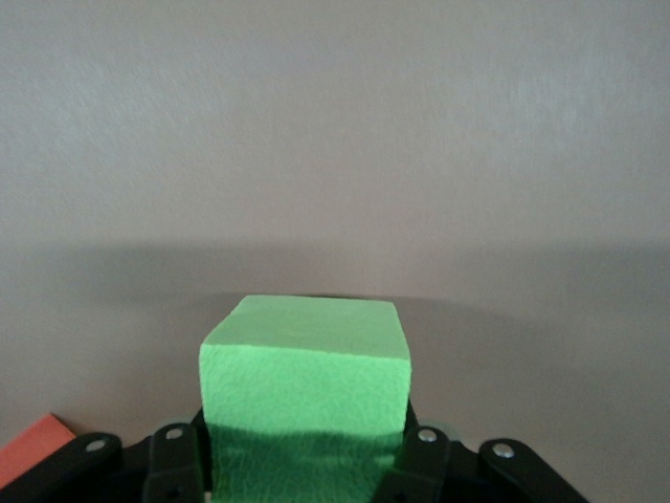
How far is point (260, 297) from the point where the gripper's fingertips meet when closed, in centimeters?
5.0

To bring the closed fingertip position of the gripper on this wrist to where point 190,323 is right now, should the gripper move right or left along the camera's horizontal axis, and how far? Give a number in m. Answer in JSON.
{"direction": "left", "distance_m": 0.064}

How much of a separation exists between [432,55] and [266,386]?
148 mm

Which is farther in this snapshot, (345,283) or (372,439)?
(345,283)

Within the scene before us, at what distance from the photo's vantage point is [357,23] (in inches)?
6.77

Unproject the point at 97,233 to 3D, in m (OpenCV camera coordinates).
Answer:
(-0.118, -0.011, 0.198)

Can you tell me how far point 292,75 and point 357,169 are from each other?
0.050 metres

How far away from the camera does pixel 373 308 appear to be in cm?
16.0

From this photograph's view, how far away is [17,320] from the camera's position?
0.210 m

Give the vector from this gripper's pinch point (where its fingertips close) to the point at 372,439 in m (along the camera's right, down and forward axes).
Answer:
(0.020, -0.008, -0.045)

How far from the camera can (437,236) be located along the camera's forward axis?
18.5 centimetres

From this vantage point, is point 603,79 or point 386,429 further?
point 603,79

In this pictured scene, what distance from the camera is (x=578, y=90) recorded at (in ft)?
0.557

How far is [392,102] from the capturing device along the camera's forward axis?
177mm

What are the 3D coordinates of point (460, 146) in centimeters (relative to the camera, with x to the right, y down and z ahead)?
(5.3, -4.8, 17.7)

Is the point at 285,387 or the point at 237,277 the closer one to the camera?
the point at 285,387

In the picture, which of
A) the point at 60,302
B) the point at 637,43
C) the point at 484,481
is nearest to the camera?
the point at 484,481

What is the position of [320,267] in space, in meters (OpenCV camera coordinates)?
(-0.008, 0.006, 0.192)

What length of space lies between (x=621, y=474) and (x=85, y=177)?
0.299m

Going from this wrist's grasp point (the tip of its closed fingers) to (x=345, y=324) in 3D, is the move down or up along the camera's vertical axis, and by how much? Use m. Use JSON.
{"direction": "up", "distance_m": 0.039}

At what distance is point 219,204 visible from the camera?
19.1 centimetres

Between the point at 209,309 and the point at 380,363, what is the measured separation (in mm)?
114

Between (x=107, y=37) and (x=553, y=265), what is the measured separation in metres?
0.227

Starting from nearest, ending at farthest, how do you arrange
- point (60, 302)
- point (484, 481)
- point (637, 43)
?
1. point (484, 481)
2. point (637, 43)
3. point (60, 302)

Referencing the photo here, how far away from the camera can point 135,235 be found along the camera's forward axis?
0.645 feet

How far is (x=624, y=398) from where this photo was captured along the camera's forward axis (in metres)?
0.192
